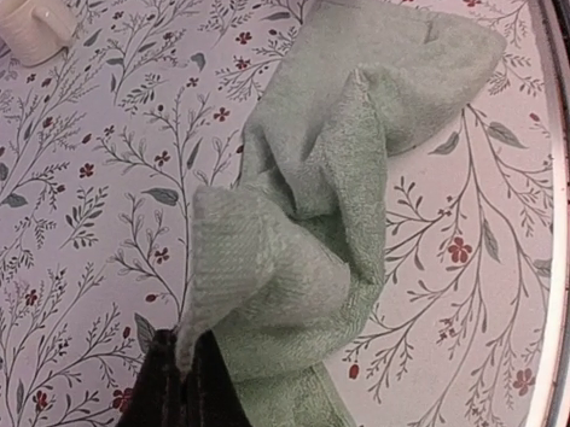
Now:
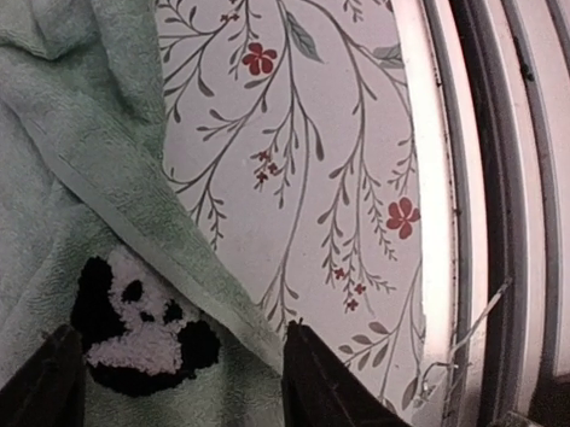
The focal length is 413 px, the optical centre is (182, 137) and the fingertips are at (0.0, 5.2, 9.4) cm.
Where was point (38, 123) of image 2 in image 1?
[295, 277]
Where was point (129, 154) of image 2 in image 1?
[353, 305]
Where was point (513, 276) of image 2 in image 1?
out of view
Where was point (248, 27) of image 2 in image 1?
[456, 224]
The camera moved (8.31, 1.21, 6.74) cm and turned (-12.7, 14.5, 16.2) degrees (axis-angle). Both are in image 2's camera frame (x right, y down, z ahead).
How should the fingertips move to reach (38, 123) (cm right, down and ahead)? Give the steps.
Same point in image 1: (295, 277)
Lens distortion: too large to triangulate
Depth by eye ~ 17.5 cm
Right of the camera ~ -6.4 cm
Down from the camera ~ -0.6 cm
Offset = (right, down, depth) - fingertips = (-6.4, -0.6, 17.5) - (0.0, 5.2, 9.4) = (-6.4, -5.8, 8.1) cm
Between the fingers? no
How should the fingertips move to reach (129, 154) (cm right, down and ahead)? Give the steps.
Same point in image 1: (353, 305)
Lens distortion: too large to triangulate
Depth by eye ~ 16.3 cm
Right of the camera = (x - centre x) * depth / focal length = (129 - 182) * 16.3 / 413 = -2.1 cm
Down from the camera = (y - centre y) * depth / focal length = (154 - 137) * 16.3 / 413 = 0.7 cm
Offset = (right, down, depth) - fingertips = (-2.1, 0.7, 16.3) - (0.0, 5.2, 9.4) = (-2.1, -4.5, 6.9) cm
Between the fingers? no
